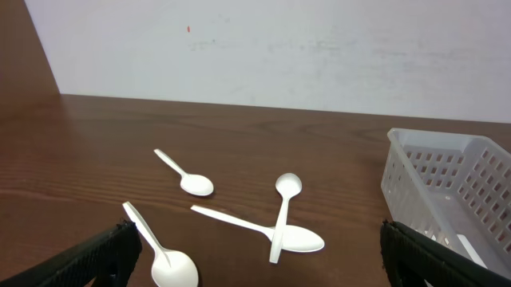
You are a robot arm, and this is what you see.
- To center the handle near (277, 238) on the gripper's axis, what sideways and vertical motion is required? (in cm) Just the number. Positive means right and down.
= (2.2, 14.5)
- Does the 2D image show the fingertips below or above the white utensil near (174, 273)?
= above
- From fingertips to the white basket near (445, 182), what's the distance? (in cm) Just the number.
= 37.9
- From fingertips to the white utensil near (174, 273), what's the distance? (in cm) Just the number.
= 19.3
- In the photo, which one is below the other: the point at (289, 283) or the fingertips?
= the point at (289, 283)
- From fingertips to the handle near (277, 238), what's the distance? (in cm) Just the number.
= 20.1
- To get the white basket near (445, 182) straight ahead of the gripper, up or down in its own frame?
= down
